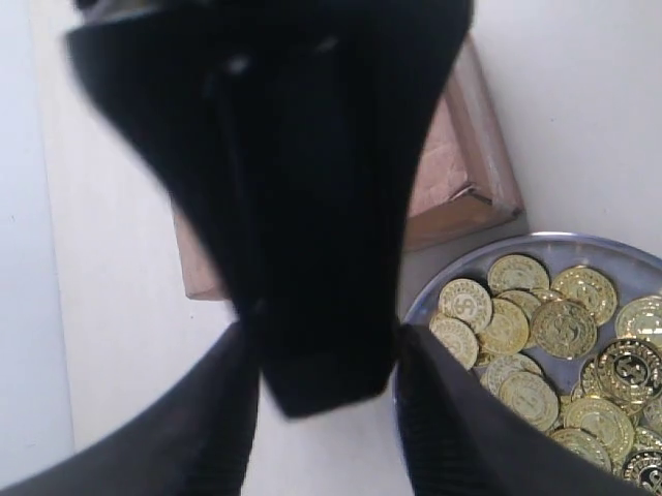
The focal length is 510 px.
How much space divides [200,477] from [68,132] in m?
0.640

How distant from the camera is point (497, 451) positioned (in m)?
0.070

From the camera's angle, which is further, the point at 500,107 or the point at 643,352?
the point at 500,107

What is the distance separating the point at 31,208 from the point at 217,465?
0.628m

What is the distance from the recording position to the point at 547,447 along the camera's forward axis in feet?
0.233

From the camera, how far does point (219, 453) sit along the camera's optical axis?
3.16 inches

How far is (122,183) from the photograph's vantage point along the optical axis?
0.548 meters

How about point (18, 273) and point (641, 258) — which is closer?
point (641, 258)

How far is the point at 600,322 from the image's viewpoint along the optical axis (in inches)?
11.12

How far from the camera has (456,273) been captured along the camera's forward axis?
1.063ft

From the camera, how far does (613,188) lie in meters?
0.286

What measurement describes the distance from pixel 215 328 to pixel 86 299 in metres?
0.205

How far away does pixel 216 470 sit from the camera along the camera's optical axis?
0.079 metres

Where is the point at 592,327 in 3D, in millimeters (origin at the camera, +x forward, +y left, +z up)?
(284, -146, -57)

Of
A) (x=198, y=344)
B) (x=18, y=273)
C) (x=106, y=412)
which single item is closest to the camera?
(x=198, y=344)

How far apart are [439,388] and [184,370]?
0.427 meters

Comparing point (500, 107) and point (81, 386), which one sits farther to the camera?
point (81, 386)

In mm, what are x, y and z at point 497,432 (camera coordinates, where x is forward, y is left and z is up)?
(75, -24, -30)

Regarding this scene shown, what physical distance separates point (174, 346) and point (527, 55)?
38.4 cm

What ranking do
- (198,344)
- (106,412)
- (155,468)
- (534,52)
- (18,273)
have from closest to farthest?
(155,468) → (534,52) → (198,344) → (106,412) → (18,273)

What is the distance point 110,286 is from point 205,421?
52.0cm

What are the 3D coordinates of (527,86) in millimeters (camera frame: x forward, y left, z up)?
(317, -122, 86)

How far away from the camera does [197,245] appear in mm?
320
